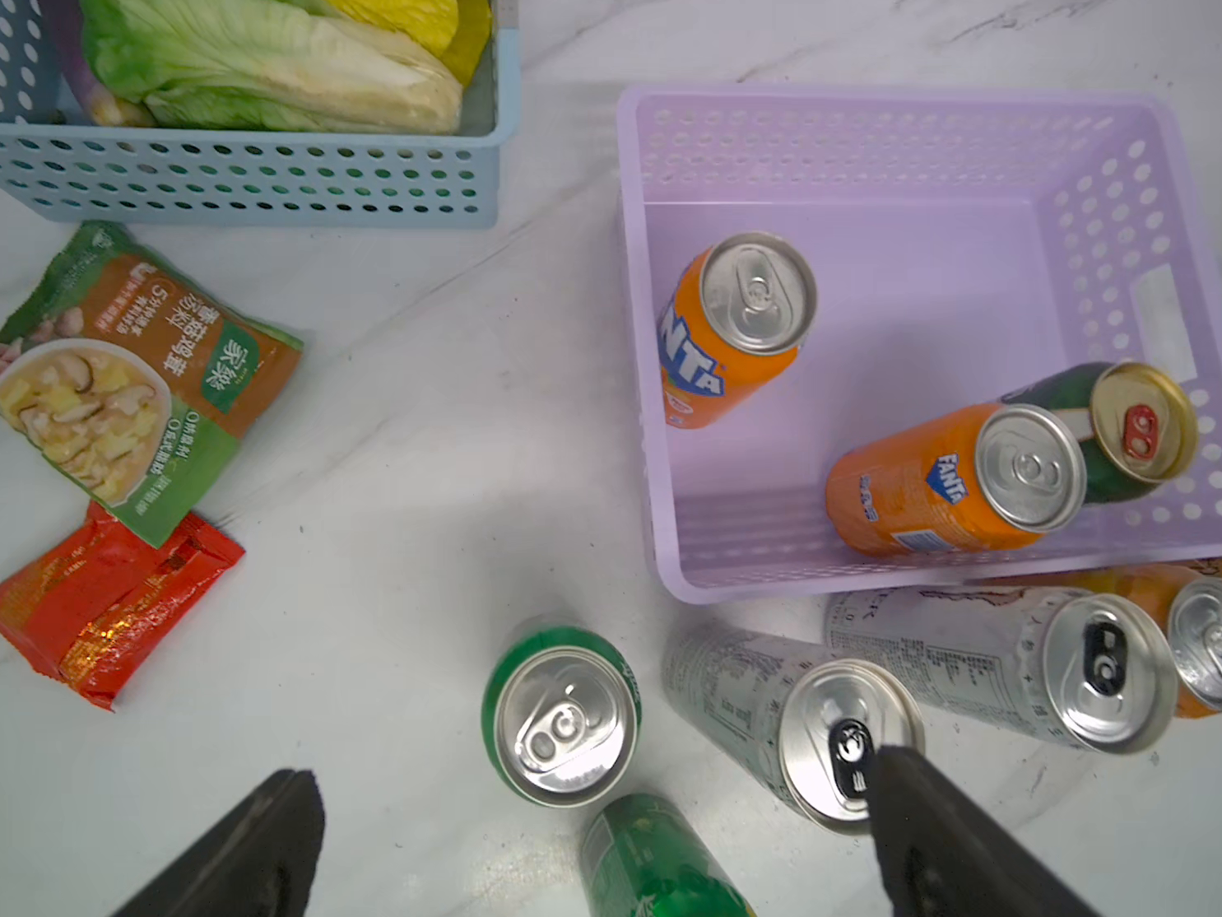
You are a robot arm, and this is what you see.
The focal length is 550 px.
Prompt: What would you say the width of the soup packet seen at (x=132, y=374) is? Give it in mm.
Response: Approximately 137 mm

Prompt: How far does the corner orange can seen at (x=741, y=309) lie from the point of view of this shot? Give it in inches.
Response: Approximately 9.4 in

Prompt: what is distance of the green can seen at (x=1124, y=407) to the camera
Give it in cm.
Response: Approximately 25.1 cm

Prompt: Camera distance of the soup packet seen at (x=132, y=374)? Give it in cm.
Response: Approximately 29.8 cm

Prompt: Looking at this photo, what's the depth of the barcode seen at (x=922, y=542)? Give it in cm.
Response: Approximately 27.5 cm

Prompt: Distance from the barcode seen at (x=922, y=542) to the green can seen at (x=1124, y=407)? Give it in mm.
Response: Approximately 100 mm

